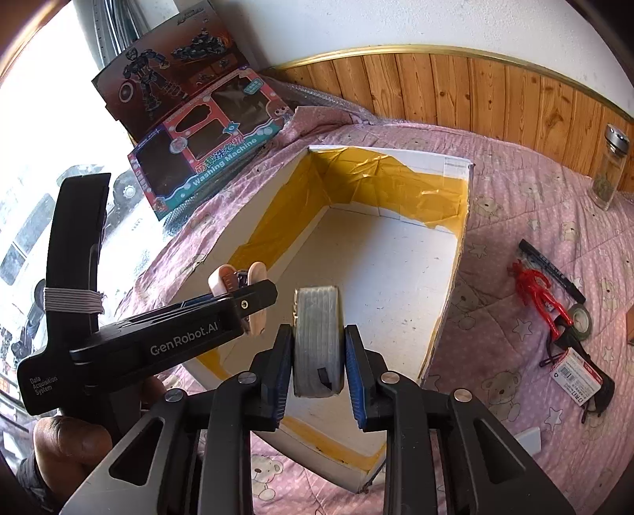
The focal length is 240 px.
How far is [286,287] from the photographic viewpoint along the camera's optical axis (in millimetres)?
329

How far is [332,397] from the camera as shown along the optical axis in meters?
0.227

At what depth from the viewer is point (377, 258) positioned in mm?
318

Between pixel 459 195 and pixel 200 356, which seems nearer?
pixel 200 356

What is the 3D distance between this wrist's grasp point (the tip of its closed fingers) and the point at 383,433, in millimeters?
149

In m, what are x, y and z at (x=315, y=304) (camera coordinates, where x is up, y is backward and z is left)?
(-0.016, -0.105, 0.001)

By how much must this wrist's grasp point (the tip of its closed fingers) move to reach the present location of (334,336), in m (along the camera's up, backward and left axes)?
(0.008, 0.028, -0.006)

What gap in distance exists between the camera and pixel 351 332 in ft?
0.352

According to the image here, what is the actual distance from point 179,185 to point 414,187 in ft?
1.894

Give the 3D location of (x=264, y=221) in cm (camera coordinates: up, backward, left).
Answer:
(5.9, -29.6, 6.5)

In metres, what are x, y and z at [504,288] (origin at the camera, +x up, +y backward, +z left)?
(-0.025, -0.235, -0.230)

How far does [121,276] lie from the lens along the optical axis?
0.493 metres

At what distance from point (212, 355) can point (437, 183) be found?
0.340 metres

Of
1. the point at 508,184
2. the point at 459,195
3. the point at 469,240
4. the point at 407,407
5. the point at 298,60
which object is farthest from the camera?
the point at 298,60

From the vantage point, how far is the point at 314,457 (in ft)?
0.356

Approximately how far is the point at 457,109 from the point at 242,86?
600 mm

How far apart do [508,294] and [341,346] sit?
25.7cm

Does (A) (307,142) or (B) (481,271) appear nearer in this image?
(B) (481,271)

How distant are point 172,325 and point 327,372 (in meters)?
0.068

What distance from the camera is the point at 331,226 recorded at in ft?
1.210

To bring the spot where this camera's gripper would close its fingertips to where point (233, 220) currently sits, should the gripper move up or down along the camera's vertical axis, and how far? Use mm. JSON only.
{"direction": "up", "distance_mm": 89}

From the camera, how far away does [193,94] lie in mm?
538

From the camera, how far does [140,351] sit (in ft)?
0.236

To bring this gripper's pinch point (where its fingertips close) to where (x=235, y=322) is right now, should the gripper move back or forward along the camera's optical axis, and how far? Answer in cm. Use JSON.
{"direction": "back", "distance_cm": 2.0}

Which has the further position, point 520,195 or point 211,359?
point 520,195

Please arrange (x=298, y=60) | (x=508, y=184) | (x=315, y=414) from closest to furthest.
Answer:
1. (x=315, y=414)
2. (x=508, y=184)
3. (x=298, y=60)

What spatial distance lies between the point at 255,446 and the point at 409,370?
18.5 centimetres
